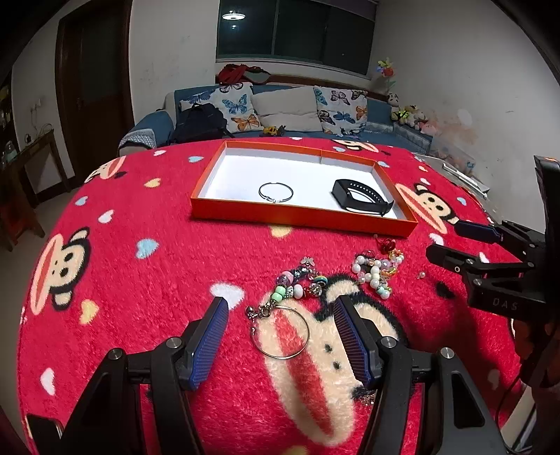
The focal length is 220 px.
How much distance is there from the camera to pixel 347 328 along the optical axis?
0.305ft

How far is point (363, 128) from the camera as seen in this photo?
1840 mm

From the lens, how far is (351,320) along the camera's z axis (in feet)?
0.307

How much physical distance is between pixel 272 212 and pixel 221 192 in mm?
96

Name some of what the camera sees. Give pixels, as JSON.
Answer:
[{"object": "black wristband", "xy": [364, 198]}, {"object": "thin silver bangle", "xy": [275, 193]}]

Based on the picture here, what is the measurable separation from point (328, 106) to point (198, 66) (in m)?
1.223

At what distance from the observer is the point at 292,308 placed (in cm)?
18.8

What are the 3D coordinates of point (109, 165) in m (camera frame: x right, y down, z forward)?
(-0.415, -0.190, 0.374)

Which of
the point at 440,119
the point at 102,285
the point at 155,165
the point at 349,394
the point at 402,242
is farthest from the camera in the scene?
the point at 440,119

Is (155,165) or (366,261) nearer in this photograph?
(366,261)

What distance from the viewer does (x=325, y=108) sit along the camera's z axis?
1.627 m

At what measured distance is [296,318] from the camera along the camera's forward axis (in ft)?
0.596

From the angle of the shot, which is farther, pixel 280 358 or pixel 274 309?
pixel 274 309

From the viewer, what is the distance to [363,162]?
389mm

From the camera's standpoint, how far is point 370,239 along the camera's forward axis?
0.880 ft

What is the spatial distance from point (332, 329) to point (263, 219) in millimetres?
148

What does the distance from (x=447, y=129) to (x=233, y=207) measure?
2359mm

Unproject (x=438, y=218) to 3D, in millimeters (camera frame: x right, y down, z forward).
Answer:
(304, -48, 330)
